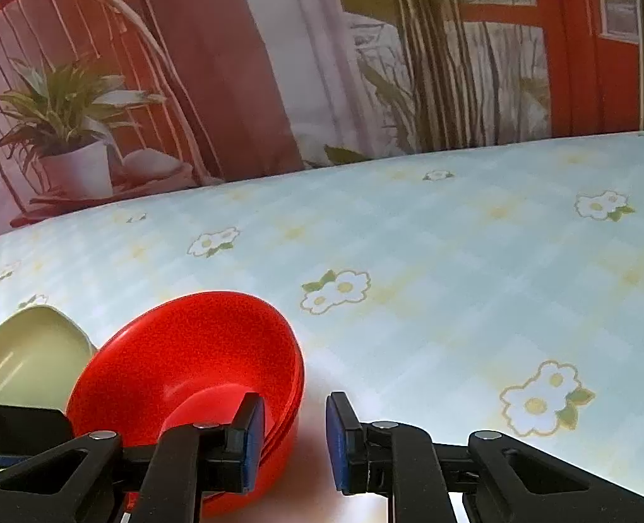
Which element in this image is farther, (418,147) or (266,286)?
(418,147)

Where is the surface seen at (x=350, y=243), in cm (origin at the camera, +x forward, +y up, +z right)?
(34.2, 1.3, 2.1)

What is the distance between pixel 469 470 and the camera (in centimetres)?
8.2

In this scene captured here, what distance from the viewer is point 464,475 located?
8.2 centimetres

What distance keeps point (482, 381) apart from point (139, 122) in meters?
0.514

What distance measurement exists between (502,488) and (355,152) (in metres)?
0.493

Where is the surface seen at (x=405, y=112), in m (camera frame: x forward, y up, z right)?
(0.482, 0.159, 0.090)

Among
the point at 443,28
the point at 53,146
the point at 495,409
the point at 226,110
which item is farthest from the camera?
the point at 53,146

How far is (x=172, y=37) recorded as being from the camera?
0.471 meters

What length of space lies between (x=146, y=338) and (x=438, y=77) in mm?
389

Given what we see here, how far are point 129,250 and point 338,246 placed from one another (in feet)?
0.705

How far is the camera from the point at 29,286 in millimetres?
437

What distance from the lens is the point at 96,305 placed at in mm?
371

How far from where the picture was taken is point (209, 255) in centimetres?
38.0

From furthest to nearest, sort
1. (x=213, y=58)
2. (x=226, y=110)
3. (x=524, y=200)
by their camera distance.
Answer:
1. (x=226, y=110)
2. (x=213, y=58)
3. (x=524, y=200)

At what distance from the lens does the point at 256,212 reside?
0.417 metres

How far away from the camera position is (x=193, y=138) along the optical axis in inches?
22.23

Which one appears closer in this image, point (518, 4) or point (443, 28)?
point (518, 4)

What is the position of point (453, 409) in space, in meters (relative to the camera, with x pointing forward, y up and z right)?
(0.214, -0.070, 0.064)

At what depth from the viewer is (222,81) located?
0.504 meters

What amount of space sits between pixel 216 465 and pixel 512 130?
18.06 inches

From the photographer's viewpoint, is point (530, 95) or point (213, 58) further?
point (213, 58)

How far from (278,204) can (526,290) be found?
0.764 feet
